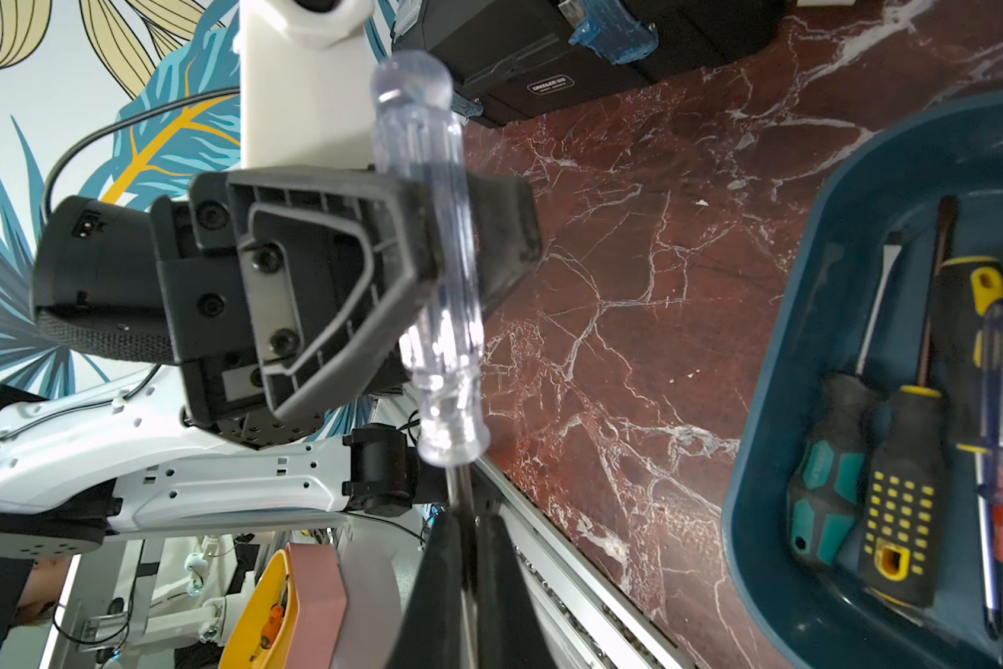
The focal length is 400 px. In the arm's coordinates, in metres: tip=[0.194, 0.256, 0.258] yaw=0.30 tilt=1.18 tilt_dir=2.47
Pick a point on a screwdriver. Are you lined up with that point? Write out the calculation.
Screwdriver: pixel (907, 479)
Where the gripper would land if lowered straight down: (810, 516)
Offset right in the image ~ 0.041 m
Offset up in the image ~ 0.015 m
Image right, in the arm's axes = (cos(yaw), sin(yaw)) = (cos(0.30), sin(0.30)) = (0.955, 0.296)
Image up, in the arm's axes = (-sin(yaw), cos(yaw)) = (-0.296, 0.955)
Move = offset right * image right + offset up * image up = 0.041 * (0.955, 0.296) + 0.015 * (-0.296, 0.955) = (0.035, 0.026) m
Target = tip + move = (0.194, 0.256) + (0.035, 0.026) = (0.229, 0.282) m
Distance to move = sqrt(0.035**2 + 0.026**2) = 0.044 m
Lined up (within 0.02 m)? 0.044 >= 0.02, so no
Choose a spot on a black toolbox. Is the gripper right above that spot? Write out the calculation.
Black toolbox: pixel (492, 27)
Where the gripper would land if lowered straight down: (810, 516)
Offset right in the image ~ -0.099 m
Offset up in the image ~ 0.370 m
Image right, in the arm's axes = (cos(yaw), sin(yaw)) = (cos(0.30), sin(0.30)) = (0.955, 0.296)
Image up, in the arm's axes = (-sin(yaw), cos(yaw)) = (-0.296, 0.955)
Move = offset right * image right + offset up * image up = -0.099 * (0.955, 0.296) + 0.370 * (-0.296, 0.955) = (-0.204, 0.324) m
Target = tip + move = (0.194, 0.256) + (-0.204, 0.324) = (-0.010, 0.580) m
Distance to move = sqrt((-0.204)**2 + 0.324**2) = 0.383 m
Lined up (within 0.02 m)? 0.383 >= 0.02, so no
